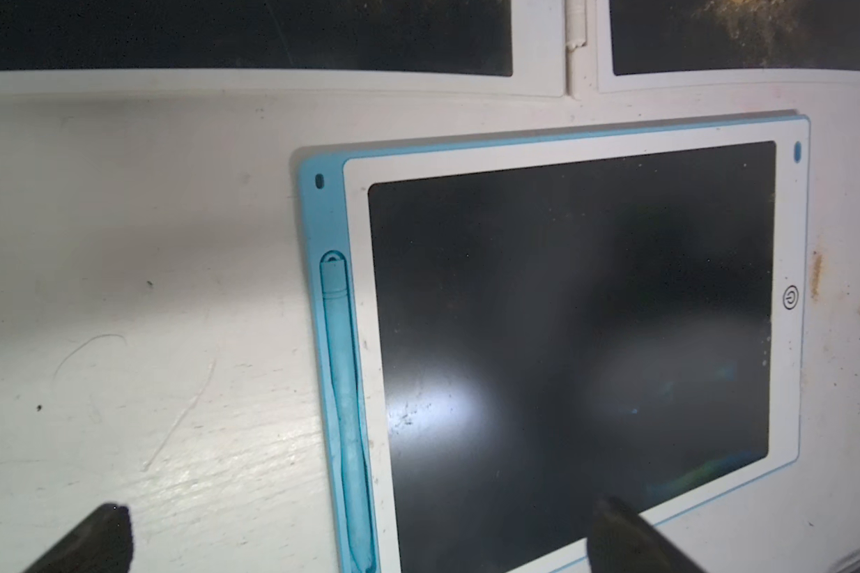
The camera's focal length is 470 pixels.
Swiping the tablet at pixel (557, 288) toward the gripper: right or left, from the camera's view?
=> left
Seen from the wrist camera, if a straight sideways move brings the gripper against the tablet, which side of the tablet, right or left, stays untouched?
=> right
